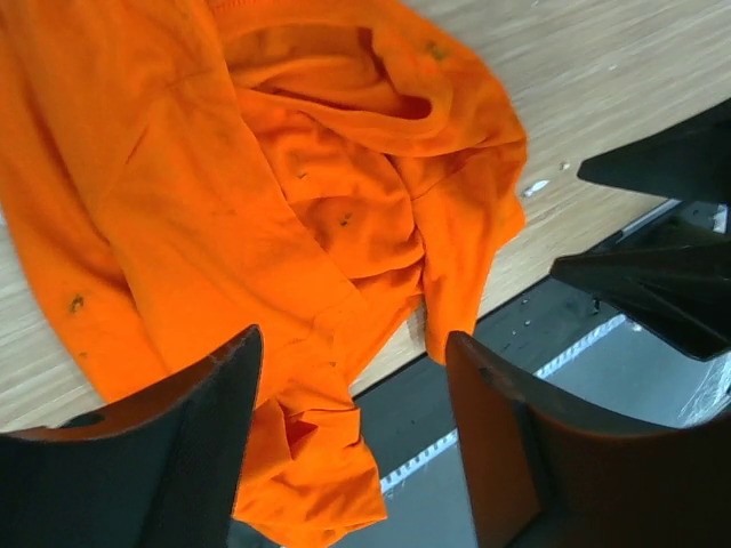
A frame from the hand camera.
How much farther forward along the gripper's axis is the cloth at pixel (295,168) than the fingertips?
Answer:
11.2 centimeters
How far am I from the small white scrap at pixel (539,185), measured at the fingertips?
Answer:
27.2 centimeters
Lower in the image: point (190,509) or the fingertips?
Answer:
Point (190,509)
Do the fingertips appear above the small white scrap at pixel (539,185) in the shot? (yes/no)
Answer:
No
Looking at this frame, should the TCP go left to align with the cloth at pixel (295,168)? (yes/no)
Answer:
Yes
